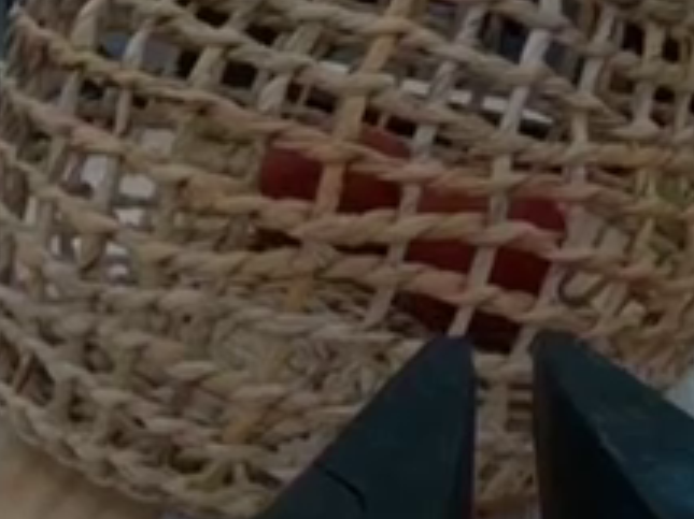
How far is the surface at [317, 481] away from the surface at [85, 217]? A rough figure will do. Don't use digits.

Nine inches.

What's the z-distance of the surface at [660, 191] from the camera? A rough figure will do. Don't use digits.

Eleven inches.

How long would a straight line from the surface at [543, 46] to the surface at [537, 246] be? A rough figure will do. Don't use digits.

Two inches.

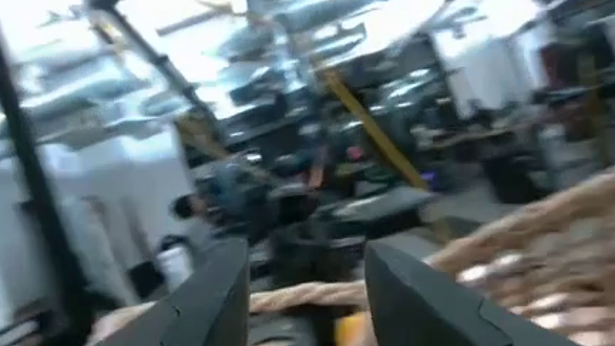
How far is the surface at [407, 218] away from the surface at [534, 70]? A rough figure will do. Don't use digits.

One hundred sixty-six inches.

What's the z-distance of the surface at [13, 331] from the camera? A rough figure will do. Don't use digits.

Thirty-four inches.

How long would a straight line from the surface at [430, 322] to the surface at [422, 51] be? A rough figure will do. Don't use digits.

Two hundred eleven inches.

